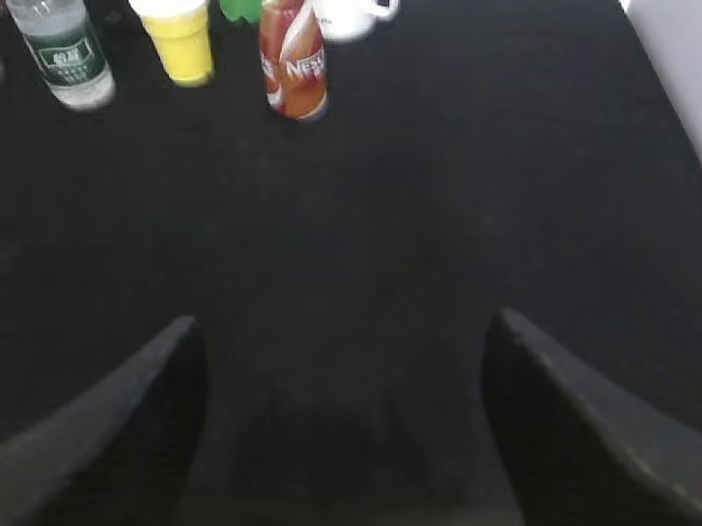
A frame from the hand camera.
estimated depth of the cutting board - not visible
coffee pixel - <292, 66>
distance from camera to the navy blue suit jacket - not in view
